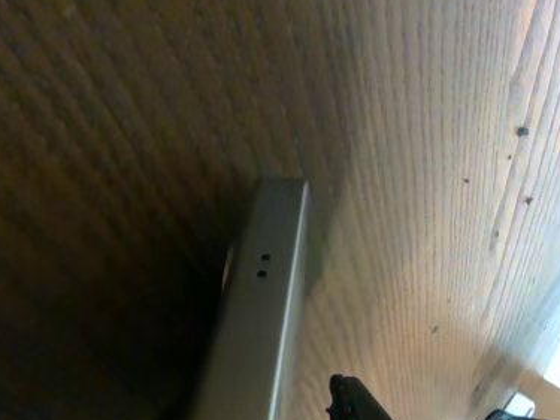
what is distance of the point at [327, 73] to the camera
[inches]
3.2
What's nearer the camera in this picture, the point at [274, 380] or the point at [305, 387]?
point at [274, 380]
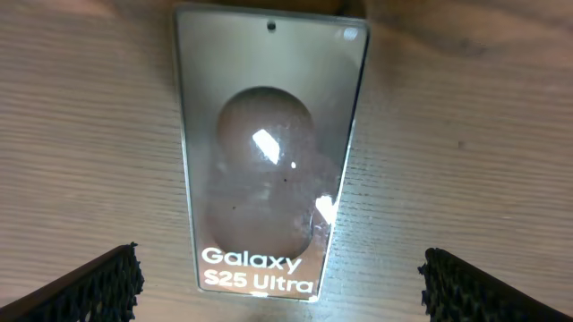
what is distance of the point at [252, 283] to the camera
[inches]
6.9
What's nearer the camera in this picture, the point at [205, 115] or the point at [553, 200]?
point at [205, 115]
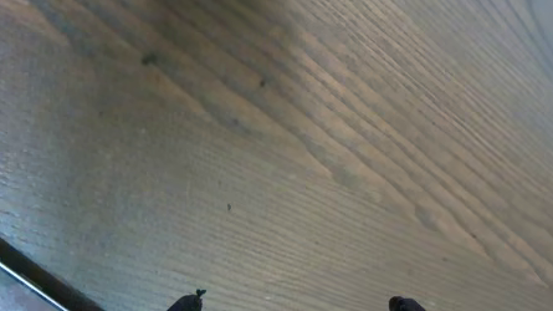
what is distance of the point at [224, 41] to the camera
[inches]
9.1
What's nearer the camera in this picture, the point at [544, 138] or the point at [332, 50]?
point at [332, 50]
